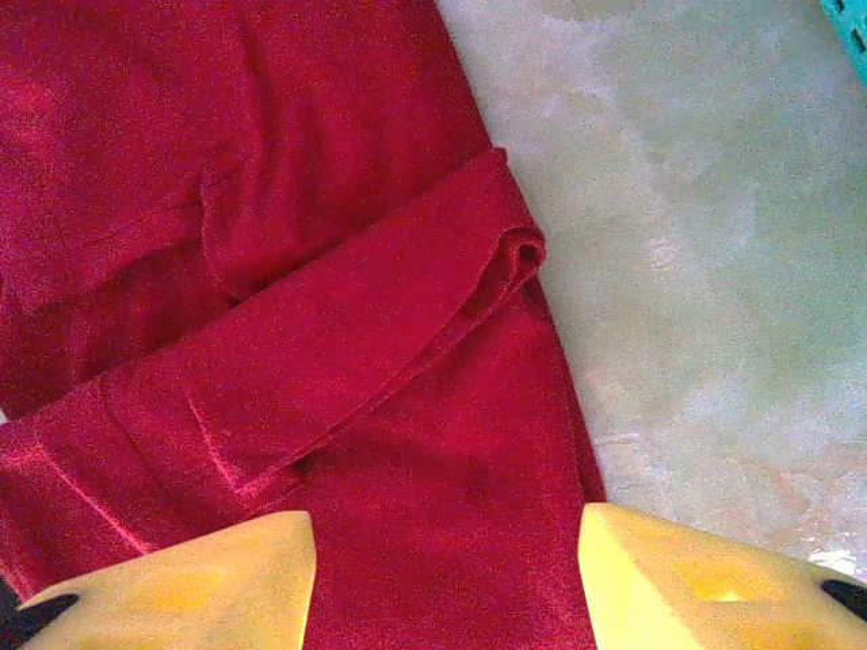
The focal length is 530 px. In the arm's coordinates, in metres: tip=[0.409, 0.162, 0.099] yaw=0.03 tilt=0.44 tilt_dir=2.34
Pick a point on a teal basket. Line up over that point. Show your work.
Teal basket: at (844, 20)
Spot straight below the gripper: (519, 416)
Offset right in the image ≈ 0.081 m
Offset up in the image ≈ 0.105 m
Image right, in the arm's axes = (cos(yaw), sin(yaw)) = (cos(0.03), sin(0.03)) = (1.000, 0.030)
Image up, in the arm's axes = (-sin(yaw), cos(yaw)) = (-0.030, 1.000)
Move = offset right × image right + offset up × image up = 0.081 × (1.000, 0.030) + 0.105 × (-0.030, 1.000) = (0.078, 0.107) m
Goal = tip + move = (0.409, 0.162) + (0.078, 0.107) = (0.487, 0.269) m
Length of the move = √(0.078² + 0.107²) = 0.132 m
Lined up before moving (within 0.02 m)? 0.132 ≥ 0.02, so no
